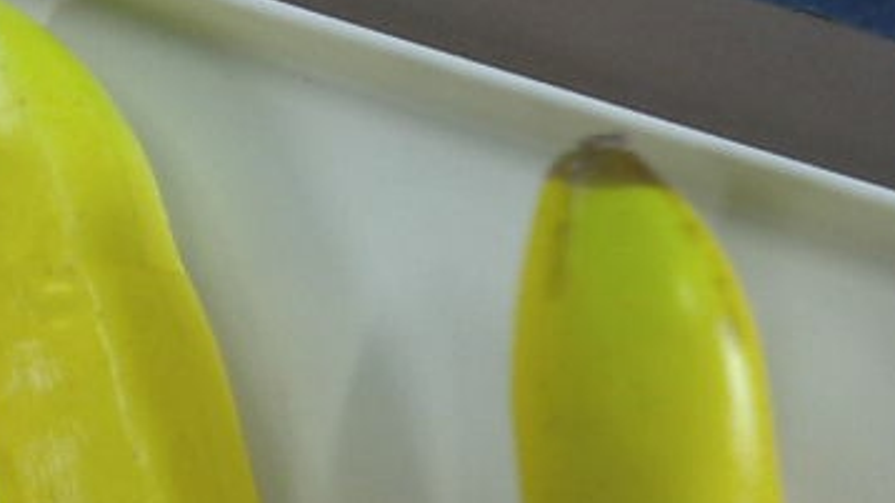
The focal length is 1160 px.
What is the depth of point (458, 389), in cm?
20.4
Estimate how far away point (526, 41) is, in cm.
20.8
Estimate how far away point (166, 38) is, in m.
0.22
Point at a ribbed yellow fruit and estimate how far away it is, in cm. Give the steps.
Location: (651, 476)
Edge pixels: (520, 471), (775, 464)
Span in pixels = sqrt((775 - 520)^2 + (471 - 464)^2) = 255 px
True span: about 3.6 cm
Distance = focal length * true span / span in pixels = 1160 * 3.6 / 255 = 16.4 cm
